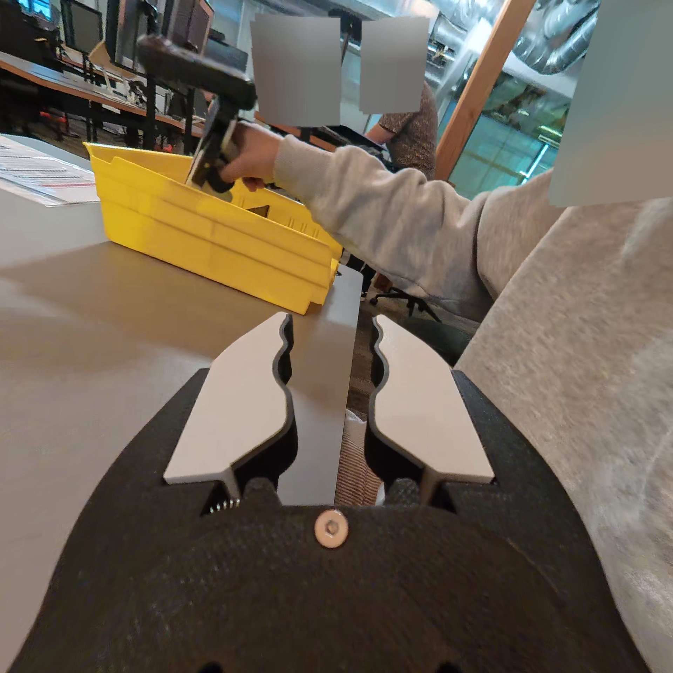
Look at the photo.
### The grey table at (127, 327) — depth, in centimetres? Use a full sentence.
The grey table at (127, 327) lies at roughly 24.8 cm from the camera.

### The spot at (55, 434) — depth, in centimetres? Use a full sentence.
The spot at (55, 434) lies at roughly 16.0 cm from the camera.

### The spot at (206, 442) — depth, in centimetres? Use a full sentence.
The spot at (206, 442) lies at roughly 6.9 cm from the camera.

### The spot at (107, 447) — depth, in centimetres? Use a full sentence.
The spot at (107, 447) lies at roughly 16.4 cm from the camera.

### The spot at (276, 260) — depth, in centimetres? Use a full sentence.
The spot at (276, 260) lies at roughly 34.3 cm from the camera.

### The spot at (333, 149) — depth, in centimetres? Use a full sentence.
The spot at (333, 149) lies at roughly 148.4 cm from the camera.

